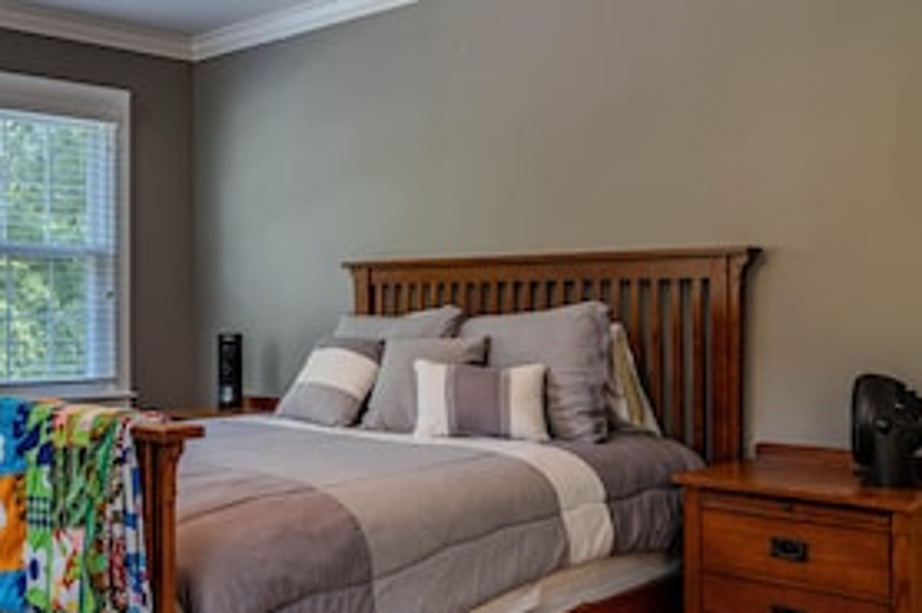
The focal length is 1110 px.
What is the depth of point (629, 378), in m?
3.602
